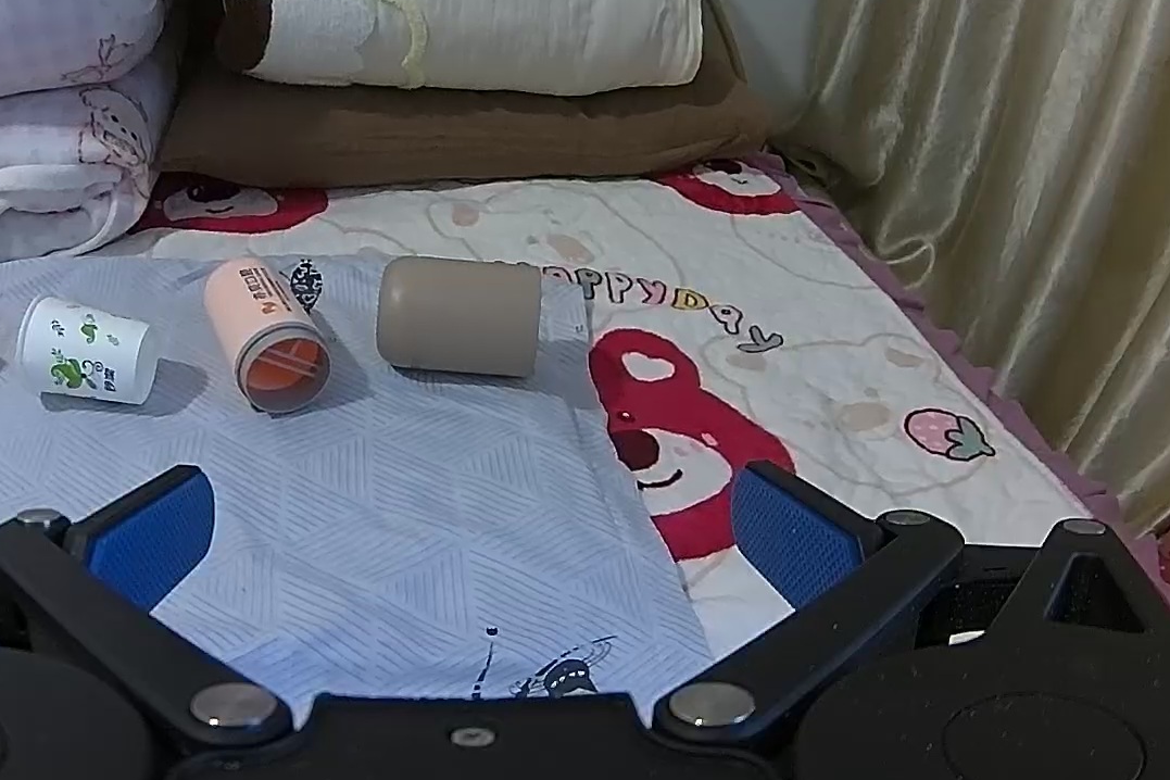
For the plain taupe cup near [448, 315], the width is 7.5 cm.
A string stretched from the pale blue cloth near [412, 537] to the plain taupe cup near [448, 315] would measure 15.2 cm.
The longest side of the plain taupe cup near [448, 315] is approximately 10.7 cm.
